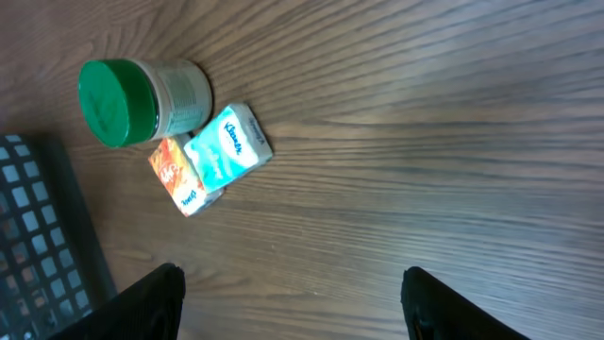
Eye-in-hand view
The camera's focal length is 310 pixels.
Input: Tell me the along-axis distance from the gripper's tips to the round green-lidded jar.
Output: 6.0 inches.
Input: Should you shift left or right to be lined up with the round green-lidded jar?
Output: Left.
Input: Camera frame question: should the TCP go up or down to point at the round green-lidded jar?
Output: Up.
